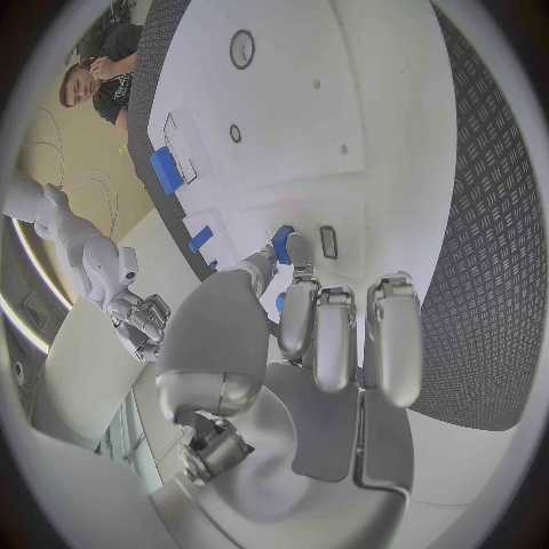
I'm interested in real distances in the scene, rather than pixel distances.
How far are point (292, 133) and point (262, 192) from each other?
55 millimetres

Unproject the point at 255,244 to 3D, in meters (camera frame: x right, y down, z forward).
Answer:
(-0.027, -0.031, 0.187)

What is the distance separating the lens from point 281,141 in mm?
87

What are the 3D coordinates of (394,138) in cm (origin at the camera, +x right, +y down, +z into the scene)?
(5.9, -5.5, 5.4)

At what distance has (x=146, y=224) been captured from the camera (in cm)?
110.3

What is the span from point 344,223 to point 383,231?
0.03 metres

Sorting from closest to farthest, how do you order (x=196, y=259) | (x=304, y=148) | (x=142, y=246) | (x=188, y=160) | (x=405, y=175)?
(x=405, y=175) → (x=304, y=148) → (x=188, y=160) → (x=196, y=259) → (x=142, y=246)

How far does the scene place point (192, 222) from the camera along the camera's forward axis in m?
0.26

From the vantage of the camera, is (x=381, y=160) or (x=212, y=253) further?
(x=212, y=253)

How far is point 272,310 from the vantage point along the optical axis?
0.959ft

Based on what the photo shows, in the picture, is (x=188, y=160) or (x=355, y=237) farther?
(x=188, y=160)

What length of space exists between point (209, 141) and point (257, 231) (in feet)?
0.31

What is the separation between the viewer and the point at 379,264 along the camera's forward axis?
0.10 meters

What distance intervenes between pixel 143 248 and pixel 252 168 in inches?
62.24

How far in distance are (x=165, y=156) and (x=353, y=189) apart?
256mm

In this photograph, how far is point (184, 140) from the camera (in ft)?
0.40

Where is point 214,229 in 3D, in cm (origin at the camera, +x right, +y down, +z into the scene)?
(-9.4, -5.5, 21.7)

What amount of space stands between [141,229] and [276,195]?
1580 mm

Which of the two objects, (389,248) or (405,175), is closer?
(405,175)

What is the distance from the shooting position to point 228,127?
10.2 centimetres

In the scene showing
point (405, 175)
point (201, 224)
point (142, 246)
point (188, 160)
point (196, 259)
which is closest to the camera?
point (405, 175)

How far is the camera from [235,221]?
0.19m

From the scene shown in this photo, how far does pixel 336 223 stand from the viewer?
0.10 meters
